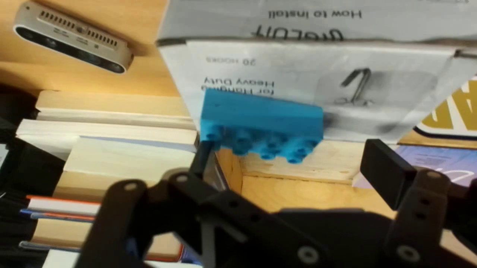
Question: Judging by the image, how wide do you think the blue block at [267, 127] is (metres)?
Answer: 0.031 m

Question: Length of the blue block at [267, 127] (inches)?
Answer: 2.5 in

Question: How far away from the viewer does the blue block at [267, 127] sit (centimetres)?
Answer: 14.0 cm

